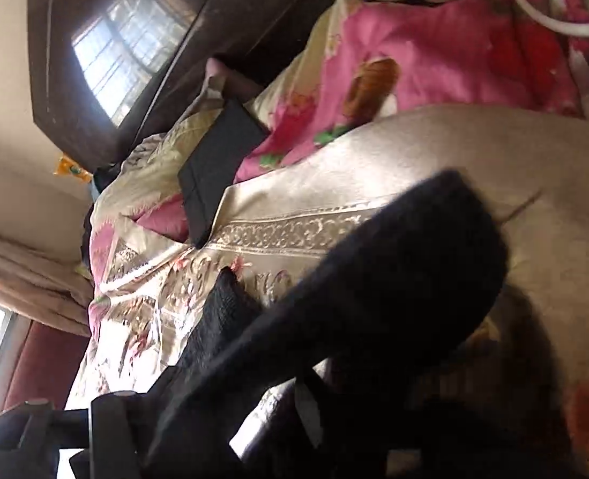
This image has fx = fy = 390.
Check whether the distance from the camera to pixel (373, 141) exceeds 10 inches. no
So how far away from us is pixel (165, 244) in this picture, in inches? About 21.9 inches from the camera.
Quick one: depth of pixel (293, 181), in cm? 32.2 centimeters from the camera.
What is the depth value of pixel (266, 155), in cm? Its depth is about 37.0 centimeters.
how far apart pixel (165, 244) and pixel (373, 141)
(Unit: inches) Close to 16.7 inches.
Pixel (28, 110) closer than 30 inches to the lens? no
